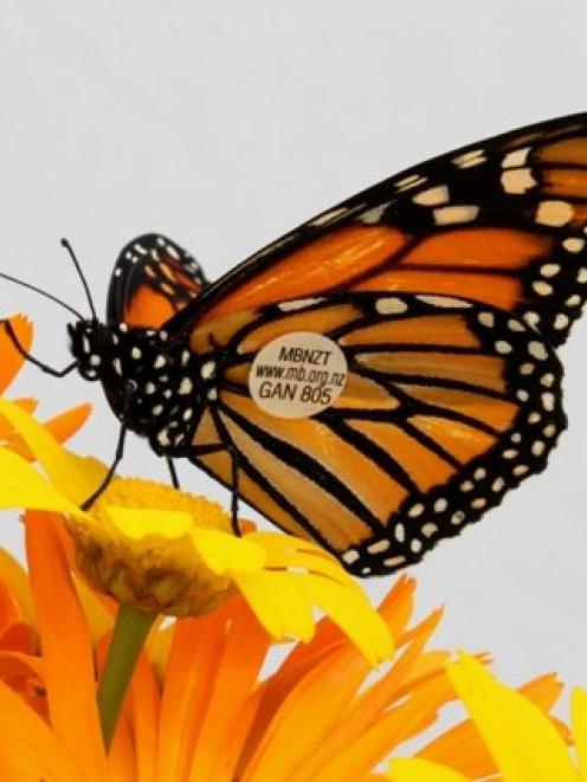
Lengthwise, the orange petal located at (65, 647) comes in at around 2.2cm.
A straight line from the white circular wing tag located at (297, 375) to the yellow petal located at (352, 615) would be 4.5cm long.
